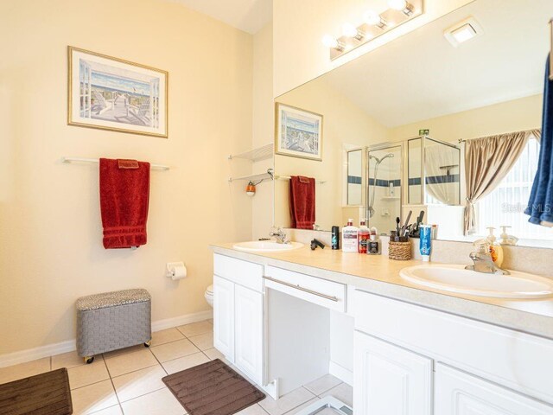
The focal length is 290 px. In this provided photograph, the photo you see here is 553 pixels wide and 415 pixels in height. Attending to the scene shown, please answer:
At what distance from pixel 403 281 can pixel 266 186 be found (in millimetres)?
2070

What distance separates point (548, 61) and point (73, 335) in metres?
3.23

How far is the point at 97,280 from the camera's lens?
2.36m

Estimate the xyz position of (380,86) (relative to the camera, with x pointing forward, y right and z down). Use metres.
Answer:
(1.75, 0.62, -0.72)

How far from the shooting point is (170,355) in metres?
2.17

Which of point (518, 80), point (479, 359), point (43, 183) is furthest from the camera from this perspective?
point (43, 183)

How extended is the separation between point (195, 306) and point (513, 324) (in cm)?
260

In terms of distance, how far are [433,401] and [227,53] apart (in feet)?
10.5

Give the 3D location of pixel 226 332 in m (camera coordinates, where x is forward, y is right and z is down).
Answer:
(1.98, -0.33, 0.84)

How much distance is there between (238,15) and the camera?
287 cm

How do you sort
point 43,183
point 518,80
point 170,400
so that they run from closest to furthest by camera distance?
point 518,80 → point 170,400 → point 43,183

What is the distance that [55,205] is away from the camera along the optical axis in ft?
7.23

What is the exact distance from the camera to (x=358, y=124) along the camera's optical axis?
184cm

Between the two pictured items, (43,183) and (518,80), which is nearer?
(518,80)

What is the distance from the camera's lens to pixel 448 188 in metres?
1.39

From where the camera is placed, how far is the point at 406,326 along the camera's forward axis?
0.96 meters

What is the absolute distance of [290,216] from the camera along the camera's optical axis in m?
2.38

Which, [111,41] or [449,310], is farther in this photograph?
[111,41]

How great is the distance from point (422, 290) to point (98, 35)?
2888mm

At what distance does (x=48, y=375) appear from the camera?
6.23ft

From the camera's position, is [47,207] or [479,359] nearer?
[479,359]

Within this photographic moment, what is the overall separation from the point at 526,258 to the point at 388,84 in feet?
3.66

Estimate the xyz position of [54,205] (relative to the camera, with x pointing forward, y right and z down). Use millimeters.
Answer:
(2203, -1660, -16)
